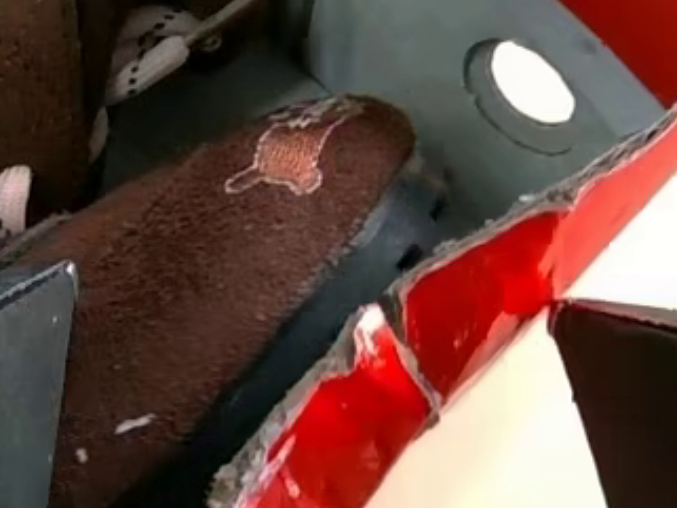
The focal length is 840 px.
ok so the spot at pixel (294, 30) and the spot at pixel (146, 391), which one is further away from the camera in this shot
the spot at pixel (294, 30)

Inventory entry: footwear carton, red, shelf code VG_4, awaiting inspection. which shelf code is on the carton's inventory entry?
VG_4

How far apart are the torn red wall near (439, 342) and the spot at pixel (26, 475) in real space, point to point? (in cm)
roughly 4.5 cm

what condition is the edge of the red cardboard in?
torn and creased

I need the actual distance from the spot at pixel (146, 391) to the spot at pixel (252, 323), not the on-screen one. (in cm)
roughly 1.5 cm

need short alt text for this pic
Brown suede footwear with an embroidered orange motif sits in a red box with a grey interior.

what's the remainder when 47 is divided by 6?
The remainder is 5, since 6 times 7 is 42.

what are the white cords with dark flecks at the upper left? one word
Laces

